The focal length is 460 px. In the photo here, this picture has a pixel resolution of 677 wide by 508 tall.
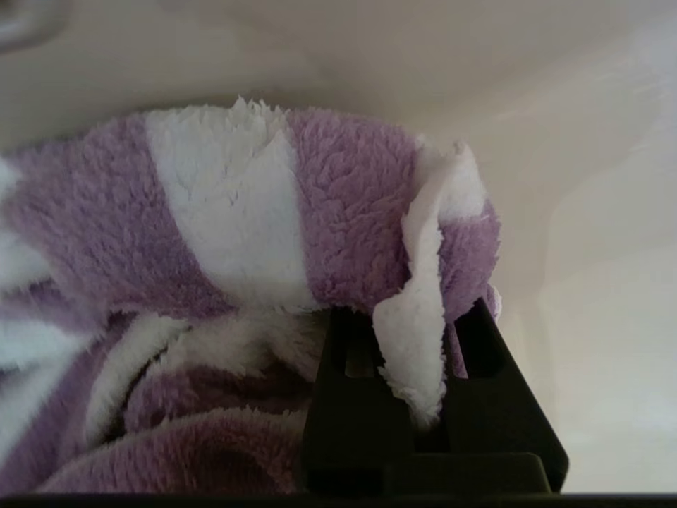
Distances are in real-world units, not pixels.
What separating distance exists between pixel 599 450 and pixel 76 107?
0.24m

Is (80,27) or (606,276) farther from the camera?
(606,276)

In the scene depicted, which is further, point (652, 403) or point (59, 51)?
point (652, 403)

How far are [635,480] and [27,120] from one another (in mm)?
279

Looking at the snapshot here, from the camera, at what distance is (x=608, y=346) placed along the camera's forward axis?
0.645 ft

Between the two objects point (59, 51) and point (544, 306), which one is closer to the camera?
point (59, 51)

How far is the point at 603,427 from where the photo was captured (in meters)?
0.20

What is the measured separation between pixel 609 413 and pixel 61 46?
242 mm

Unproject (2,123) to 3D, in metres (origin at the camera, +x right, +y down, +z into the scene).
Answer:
(-0.087, -0.034, 0.122)

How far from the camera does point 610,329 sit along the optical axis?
195 millimetres

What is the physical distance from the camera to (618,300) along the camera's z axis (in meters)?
0.19

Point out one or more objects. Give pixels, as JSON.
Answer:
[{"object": "towel", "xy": [245, 211]}]

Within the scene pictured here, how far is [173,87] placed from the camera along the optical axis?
0.13 m

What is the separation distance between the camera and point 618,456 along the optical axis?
20.5 cm

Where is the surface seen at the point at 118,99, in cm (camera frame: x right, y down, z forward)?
(-6.1, -4.3, 12.8)

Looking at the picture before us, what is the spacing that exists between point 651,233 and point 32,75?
0.22 m

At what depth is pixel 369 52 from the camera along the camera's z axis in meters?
0.14

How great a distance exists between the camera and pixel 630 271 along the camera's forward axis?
0.19 metres
